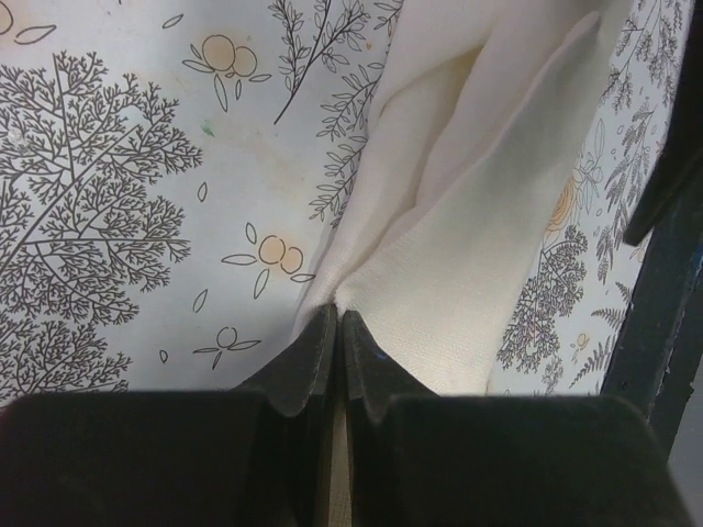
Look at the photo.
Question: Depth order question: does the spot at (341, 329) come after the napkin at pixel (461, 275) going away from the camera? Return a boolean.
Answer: False

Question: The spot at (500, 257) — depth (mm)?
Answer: About 170 mm from the camera.

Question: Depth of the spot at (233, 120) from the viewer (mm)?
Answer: I'd say 130 mm.

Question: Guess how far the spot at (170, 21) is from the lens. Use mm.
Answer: 118 mm from the camera.

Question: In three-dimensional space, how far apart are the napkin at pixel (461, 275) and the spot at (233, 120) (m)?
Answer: approx 0.097 m

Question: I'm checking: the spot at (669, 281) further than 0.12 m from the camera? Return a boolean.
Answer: True

